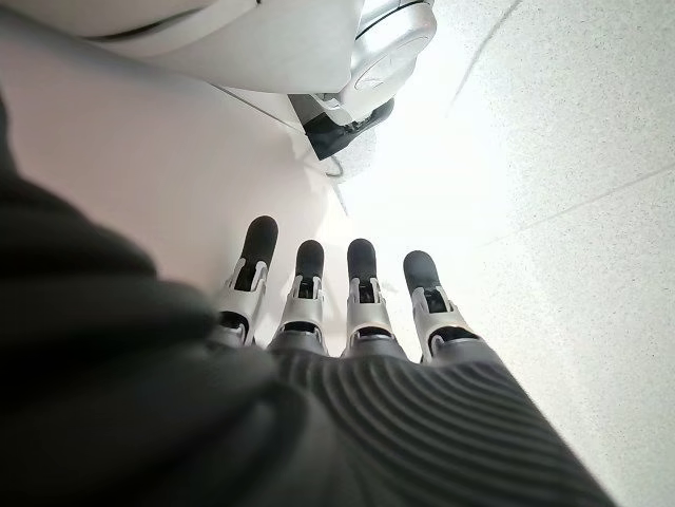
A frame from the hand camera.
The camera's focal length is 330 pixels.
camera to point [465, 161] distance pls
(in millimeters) Looks like 540 millimeters.
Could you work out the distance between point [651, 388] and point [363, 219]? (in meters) Best guess: 0.542 meters.
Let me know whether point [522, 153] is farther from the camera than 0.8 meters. no
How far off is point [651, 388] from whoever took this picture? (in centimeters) I'd say 55.5 centimeters.
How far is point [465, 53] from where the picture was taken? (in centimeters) Approximately 50.9 centimeters.
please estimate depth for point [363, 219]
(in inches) 23.2 inches from the camera.
